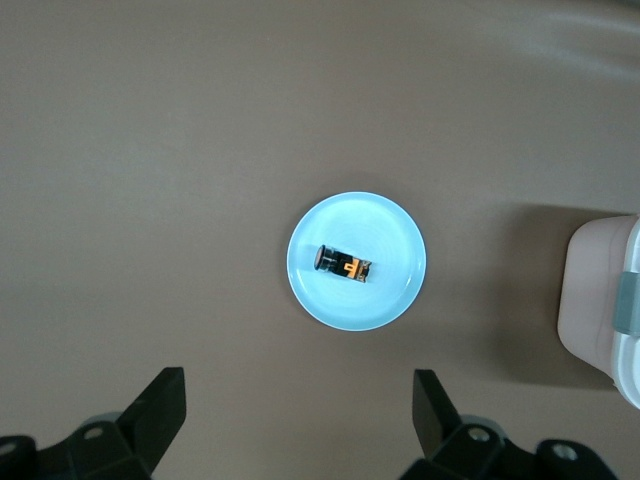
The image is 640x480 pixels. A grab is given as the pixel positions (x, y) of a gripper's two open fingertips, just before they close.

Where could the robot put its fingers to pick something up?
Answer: [[334, 280], [347, 245]]

